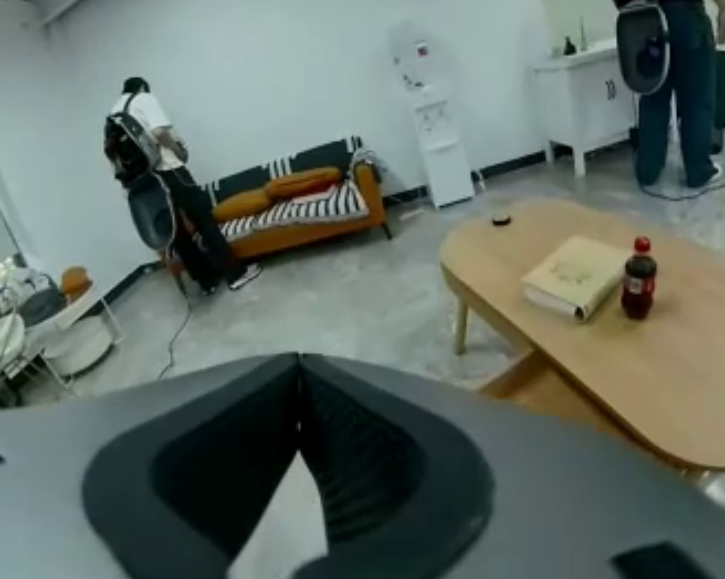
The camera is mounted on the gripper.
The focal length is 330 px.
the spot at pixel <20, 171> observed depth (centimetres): 167
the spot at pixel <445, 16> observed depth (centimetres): 191
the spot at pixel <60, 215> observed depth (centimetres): 209
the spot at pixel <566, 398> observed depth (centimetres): 65
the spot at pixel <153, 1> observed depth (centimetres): 170
